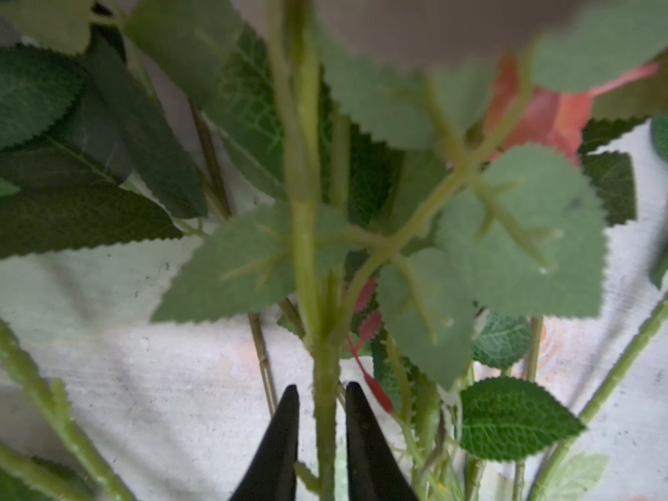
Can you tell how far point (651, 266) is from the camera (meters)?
0.160m
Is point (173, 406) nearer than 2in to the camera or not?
No
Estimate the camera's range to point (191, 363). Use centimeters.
11.4cm
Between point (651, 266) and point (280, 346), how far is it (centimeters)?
20.3cm
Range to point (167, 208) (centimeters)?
9.4cm
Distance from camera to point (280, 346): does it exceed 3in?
Yes
